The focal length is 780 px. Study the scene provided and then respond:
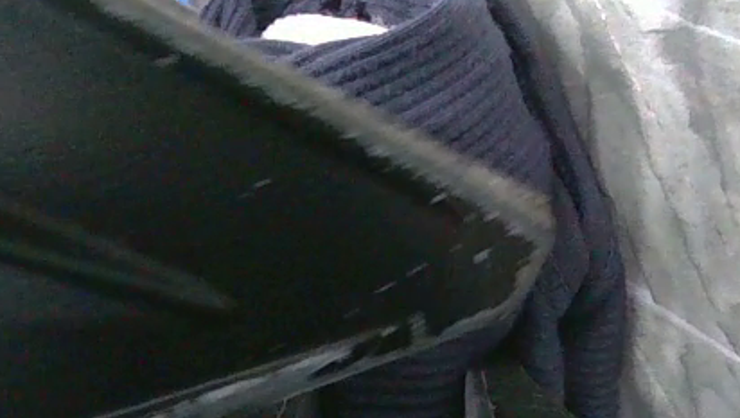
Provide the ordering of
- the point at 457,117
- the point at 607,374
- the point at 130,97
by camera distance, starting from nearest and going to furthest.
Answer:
the point at 130,97 → the point at 457,117 → the point at 607,374

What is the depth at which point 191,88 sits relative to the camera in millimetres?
66

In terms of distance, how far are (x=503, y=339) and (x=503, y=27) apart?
46 mm

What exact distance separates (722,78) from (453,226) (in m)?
0.036

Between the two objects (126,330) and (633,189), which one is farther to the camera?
(633,189)

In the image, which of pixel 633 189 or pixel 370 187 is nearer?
pixel 370 187

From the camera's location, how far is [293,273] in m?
0.077

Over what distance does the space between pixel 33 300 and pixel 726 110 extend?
75 millimetres

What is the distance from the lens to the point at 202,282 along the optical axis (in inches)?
2.97

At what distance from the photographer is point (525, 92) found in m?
0.113

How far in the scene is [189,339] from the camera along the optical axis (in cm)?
7.7

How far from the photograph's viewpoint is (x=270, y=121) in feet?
0.227

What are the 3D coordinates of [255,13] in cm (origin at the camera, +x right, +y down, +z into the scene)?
(-1.7, -3.0, 12.1)

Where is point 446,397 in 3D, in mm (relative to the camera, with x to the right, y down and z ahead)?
(10, 24, 99)

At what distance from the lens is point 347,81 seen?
92 mm

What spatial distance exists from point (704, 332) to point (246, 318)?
0.200 feet

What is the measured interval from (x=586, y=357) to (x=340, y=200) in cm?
5.9

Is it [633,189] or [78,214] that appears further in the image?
[633,189]

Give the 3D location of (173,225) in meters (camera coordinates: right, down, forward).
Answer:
(-0.018, 0.002, 0.072)

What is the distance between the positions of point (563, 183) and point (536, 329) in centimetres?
2.1

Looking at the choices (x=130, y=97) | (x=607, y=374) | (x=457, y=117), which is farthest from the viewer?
(x=607, y=374)

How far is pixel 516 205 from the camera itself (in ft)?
0.265

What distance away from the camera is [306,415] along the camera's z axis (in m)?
0.095
